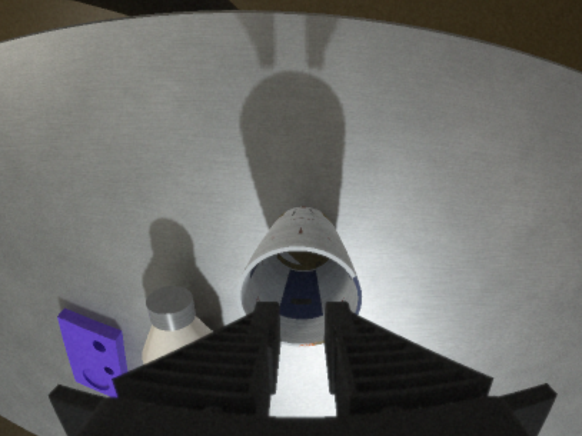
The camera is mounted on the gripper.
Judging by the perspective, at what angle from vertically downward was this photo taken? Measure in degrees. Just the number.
23

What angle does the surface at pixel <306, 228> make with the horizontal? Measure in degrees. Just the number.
83

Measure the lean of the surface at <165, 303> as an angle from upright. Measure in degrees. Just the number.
0

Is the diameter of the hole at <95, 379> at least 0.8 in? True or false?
True

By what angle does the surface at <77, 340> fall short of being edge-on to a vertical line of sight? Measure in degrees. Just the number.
90

